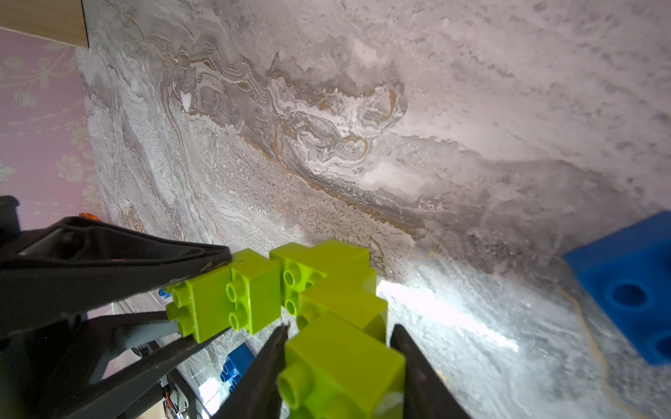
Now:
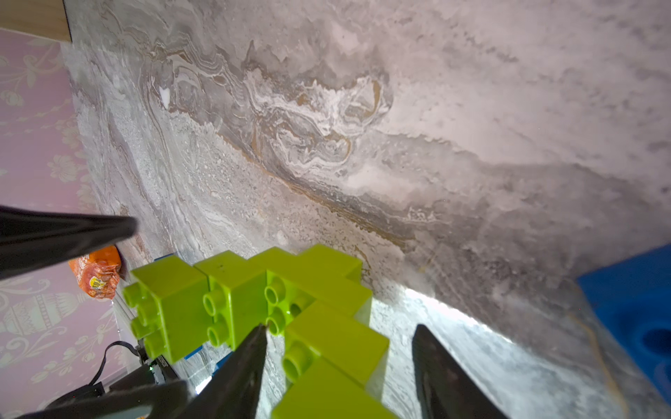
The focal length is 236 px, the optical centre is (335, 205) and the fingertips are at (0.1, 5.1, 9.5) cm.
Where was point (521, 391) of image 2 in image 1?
[518, 359]
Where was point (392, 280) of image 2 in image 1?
[403, 265]
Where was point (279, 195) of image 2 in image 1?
[297, 191]
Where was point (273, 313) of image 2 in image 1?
[291, 295]
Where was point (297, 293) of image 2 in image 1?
[312, 274]
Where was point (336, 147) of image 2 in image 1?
[354, 147]
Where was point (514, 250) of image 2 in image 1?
[511, 234]
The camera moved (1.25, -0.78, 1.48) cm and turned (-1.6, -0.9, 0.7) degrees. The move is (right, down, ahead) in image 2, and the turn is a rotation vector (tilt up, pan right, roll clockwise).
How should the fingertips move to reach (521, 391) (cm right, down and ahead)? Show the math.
In image 1: (518, 359)
Lens distortion: small
With the camera's turn undone = (518, 359) rotated by (1.6, 0.9, -0.7) degrees = (523, 349)
Disparity in y = 349 - 391 = -42 px
Pixels from centre = 349 - 205 = 144 px
Depth = (focal length * move down - pixels from centre * move ahead) / disparity = (236 * (-0.78) - 144 * 1.48) / (-42) = (-184.08 - 213.12) / (-42) = -397.2 / (-42) = 9.5 cm
Right of the camera ~ 7.5 cm
Down from the camera ~ 7.0 cm
From the fingertips = (right, down, depth) - fingertips = (7.5, 7.0, 9.5) - (0.1, 5.1, 9.5) = (7.4, 1.9, 0.0) cm
Between the fingers? no
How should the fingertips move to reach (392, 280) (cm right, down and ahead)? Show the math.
In image 1: (403, 265)
Lens distortion: small
With the camera's turn undone = (403, 265) rotated by (1.6, 0.9, -0.7) degrees = (407, 257)
Disparity in y = 257 - 280 = -23 px
Pixels from centre = 257 - 205 = 52 px
Depth = (focal length * move down - pixels from centre * move ahead) / disparity = (236 * (-0.78) - 52 * 1.48) / (-23) = (-184.08 - 76.96) / (-23) = -261.04 / (-23) = 11.3 cm
Right of the camera ~ 2.7 cm
Down from the camera ~ 3.4 cm
From the fingertips = (right, down, depth) - fingertips = (2.7, 3.4, 11.3) - (0.1, 5.1, 9.5) = (2.6, -1.7, 1.8) cm
Between the fingers? no
